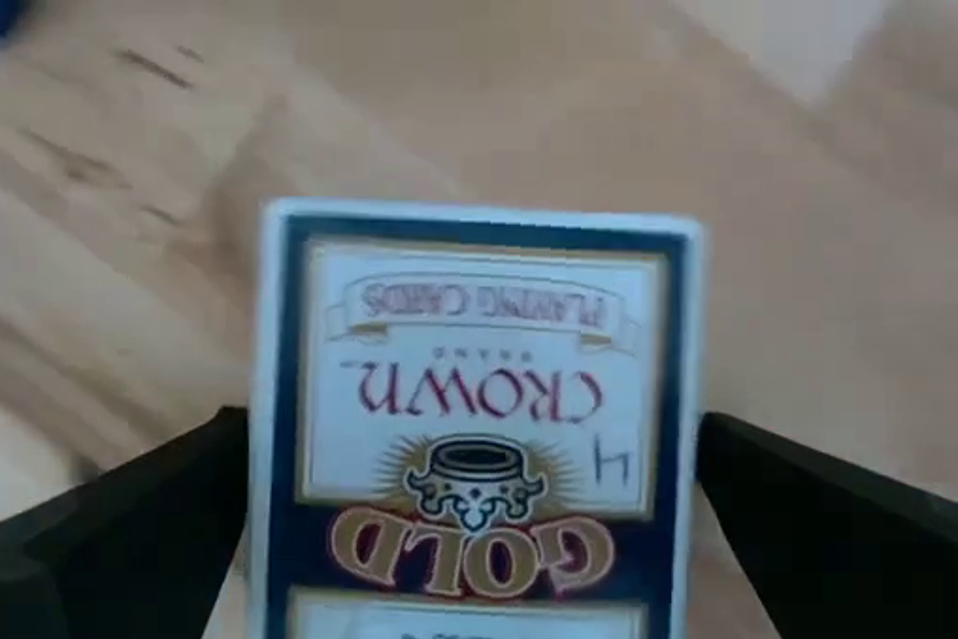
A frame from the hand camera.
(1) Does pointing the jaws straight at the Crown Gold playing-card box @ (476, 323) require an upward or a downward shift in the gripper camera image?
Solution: up
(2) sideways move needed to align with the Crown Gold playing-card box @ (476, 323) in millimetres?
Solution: left by 4
